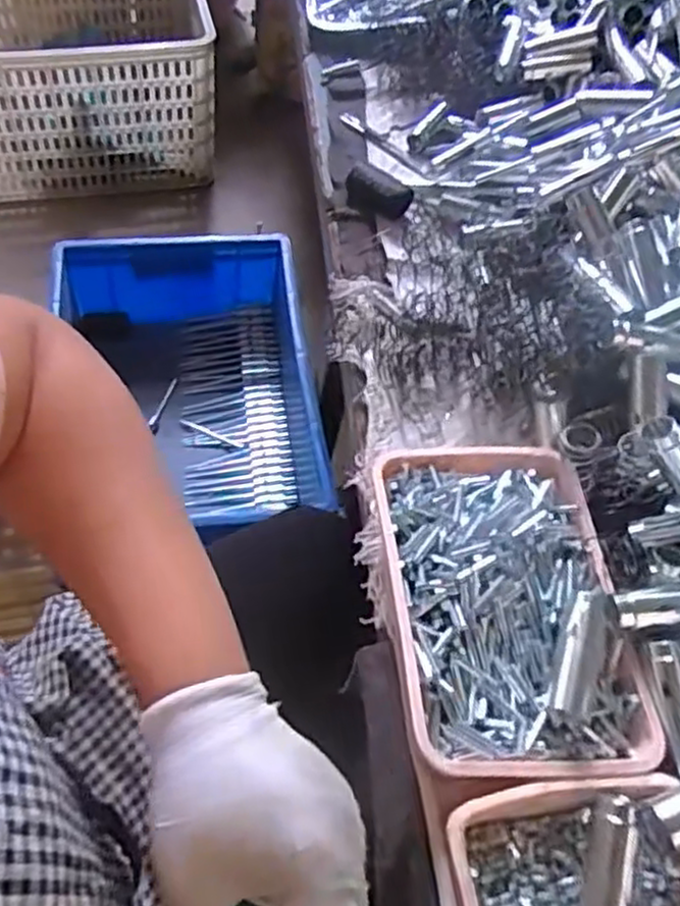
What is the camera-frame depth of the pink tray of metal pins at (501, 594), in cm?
46.1
